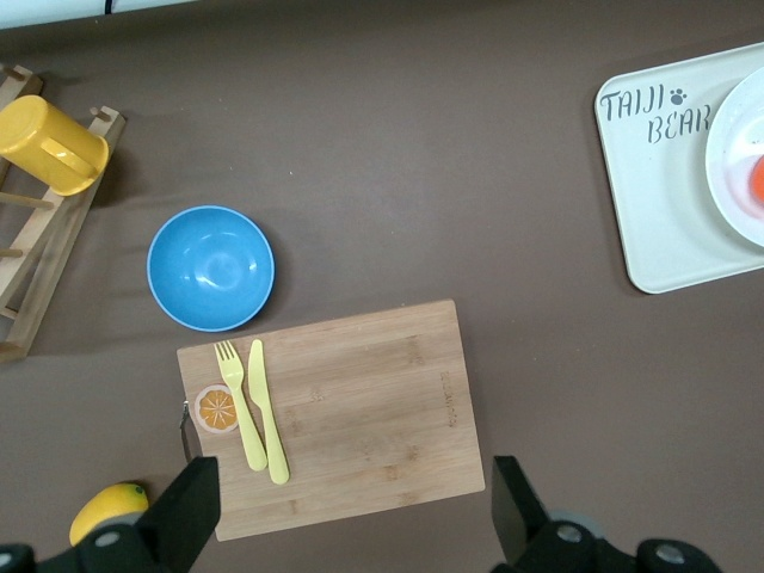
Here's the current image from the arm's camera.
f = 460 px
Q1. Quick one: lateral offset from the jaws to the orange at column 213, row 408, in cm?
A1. 19.1 cm left

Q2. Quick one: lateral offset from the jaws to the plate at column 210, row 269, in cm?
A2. 19.2 cm left

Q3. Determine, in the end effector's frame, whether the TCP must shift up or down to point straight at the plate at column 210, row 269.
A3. up

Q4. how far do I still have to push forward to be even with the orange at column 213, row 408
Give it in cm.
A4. 36.3 cm

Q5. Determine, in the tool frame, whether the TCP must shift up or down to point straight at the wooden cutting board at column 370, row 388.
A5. down

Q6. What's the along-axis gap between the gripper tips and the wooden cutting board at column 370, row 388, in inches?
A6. 14.8 in

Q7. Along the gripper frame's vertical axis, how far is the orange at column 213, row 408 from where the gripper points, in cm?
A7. 10.6 cm down

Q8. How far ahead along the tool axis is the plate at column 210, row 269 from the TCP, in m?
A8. 0.373 m

